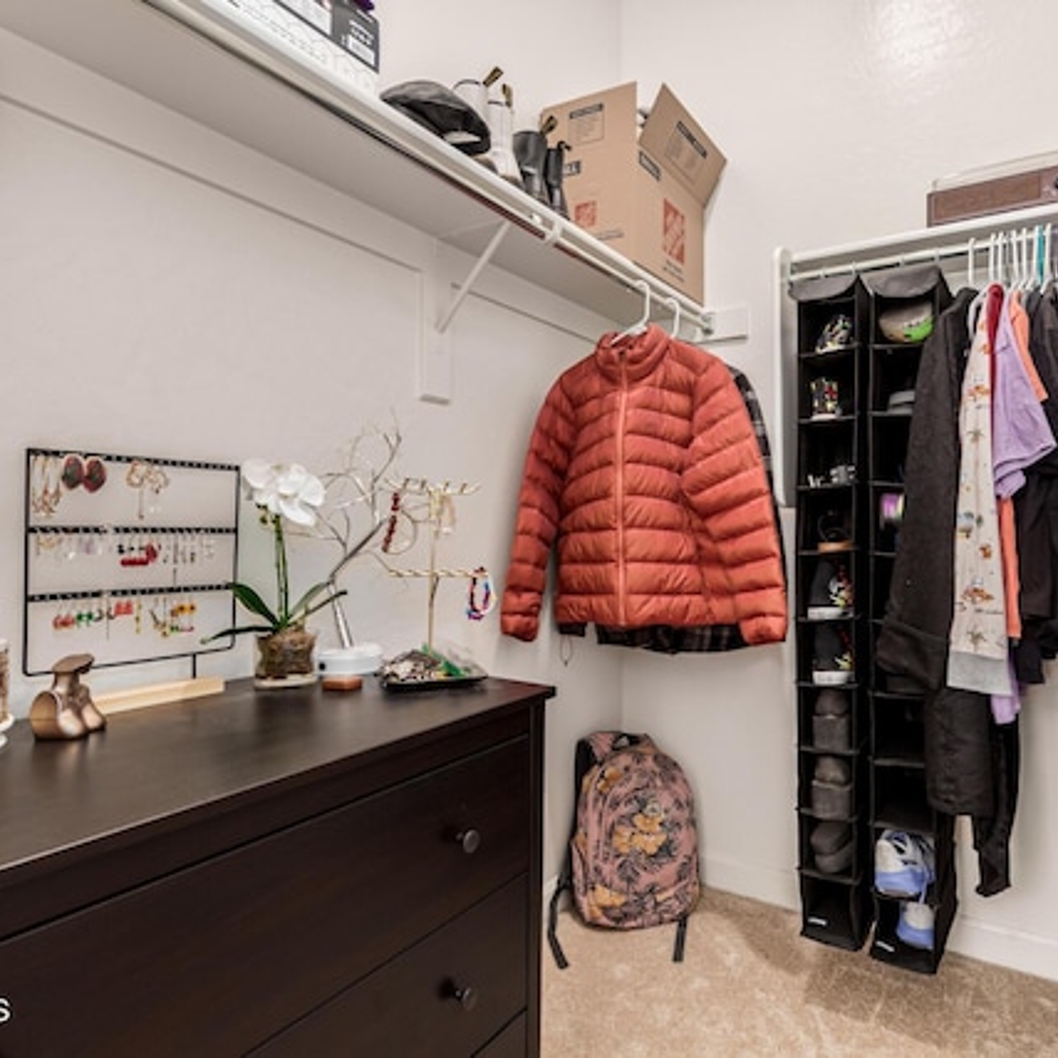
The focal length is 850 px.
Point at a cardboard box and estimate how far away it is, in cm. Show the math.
Location: (640, 179)
Edge pixels: (590, 95), (702, 301)
Apparent size = sqrt((702 - 590)^2 + (301 - 95)^2) = 234 px
Physical size: about 47.2 cm
Depth = focal length * physical size / apparent size = 850 * 47.2 / 234 = 171.5 cm
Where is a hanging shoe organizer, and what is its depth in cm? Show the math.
Location: (851, 610)
Edge pixels: (851, 278), (875, 957)
Apparent size = sqrt((875 - 851)^2 + (957 - 278)^2) = 679 px
Physical size: about 128.7 cm
Depth = focal length * physical size / apparent size = 850 * 128.7 / 679 = 161.1 cm
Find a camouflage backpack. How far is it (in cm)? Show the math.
Location: (630, 838)
Edge pixels: (628, 734), (628, 927)
Apparent size = 927 - 734 = 193 px
Physical size: about 40.6 cm
Depth = focal length * physical size / apparent size = 850 * 40.6 / 193 = 178.8 cm
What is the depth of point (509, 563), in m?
1.722
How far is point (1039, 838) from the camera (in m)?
1.638
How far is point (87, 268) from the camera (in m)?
1.060
